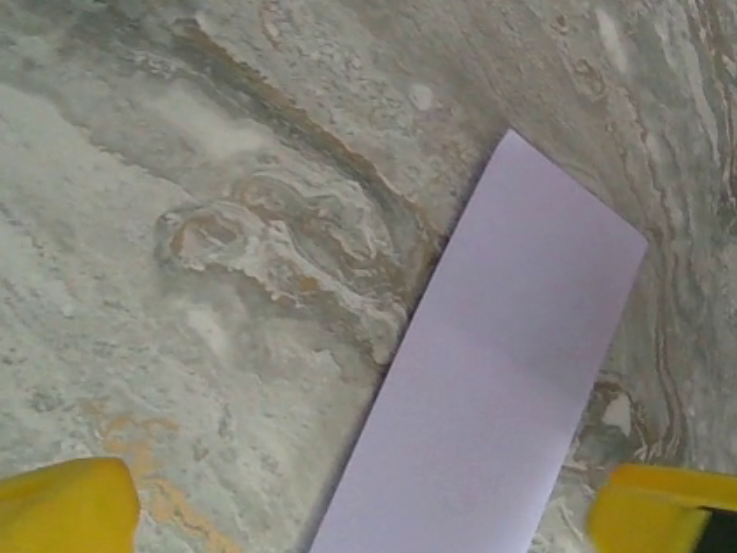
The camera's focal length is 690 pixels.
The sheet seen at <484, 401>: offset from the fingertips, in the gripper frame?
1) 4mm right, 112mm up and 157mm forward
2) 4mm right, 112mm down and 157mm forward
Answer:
2
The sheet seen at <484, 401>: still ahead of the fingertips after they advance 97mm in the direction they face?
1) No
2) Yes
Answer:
2
